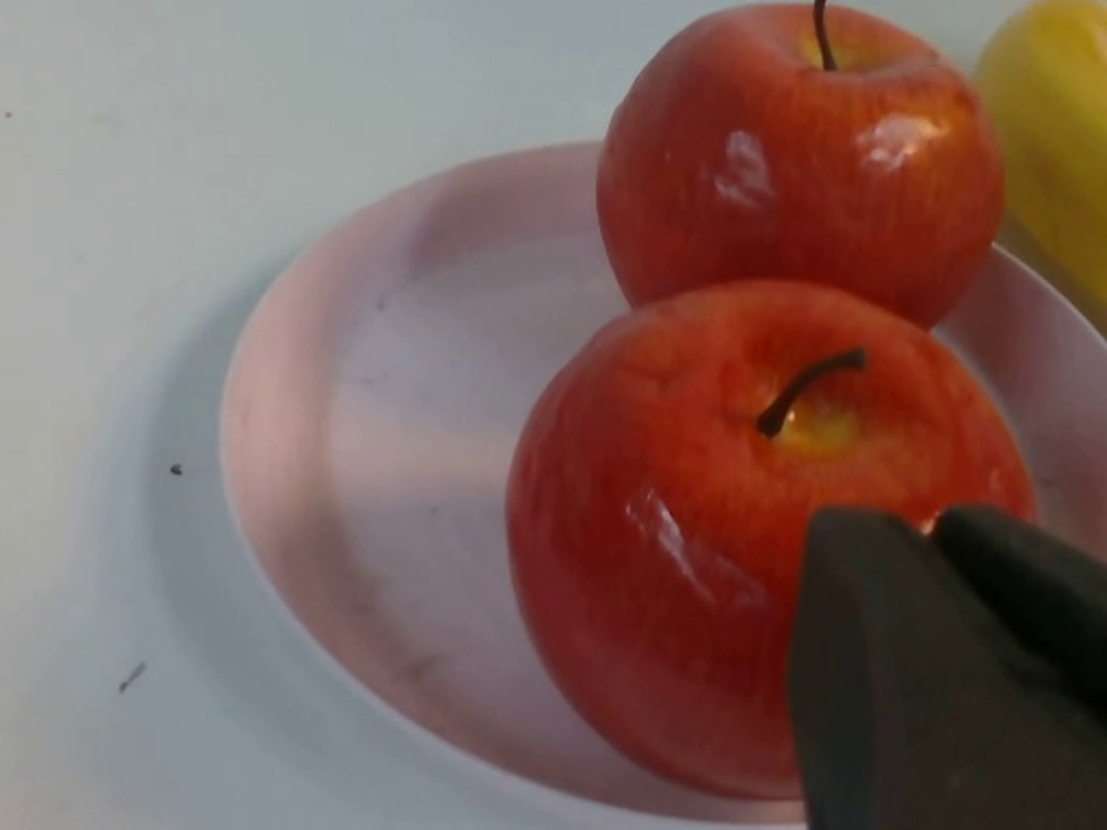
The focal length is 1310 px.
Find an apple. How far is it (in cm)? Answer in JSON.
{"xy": [728, 408], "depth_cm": 19.2}
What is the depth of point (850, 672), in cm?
9.6
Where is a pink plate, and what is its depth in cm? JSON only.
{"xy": [393, 365], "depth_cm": 29.7}
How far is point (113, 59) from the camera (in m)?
0.39
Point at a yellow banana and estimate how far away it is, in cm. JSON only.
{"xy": [1043, 70], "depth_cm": 32.6}
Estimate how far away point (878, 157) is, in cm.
23.7
